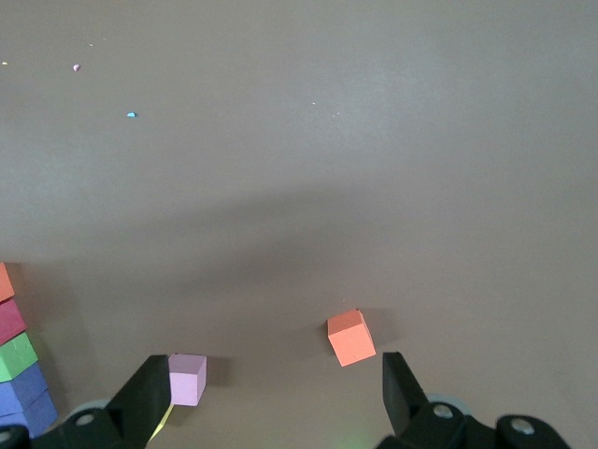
<question>Give the along-axis distance from the fingertip plane to the orange block seen at (349,337).</question>
<answer>About 39.5 centimeters.</answer>
<question>Sideways distance, fingertips to the orange block seen at (349,337)?</question>
<answer>9.2 centimeters right.</answer>
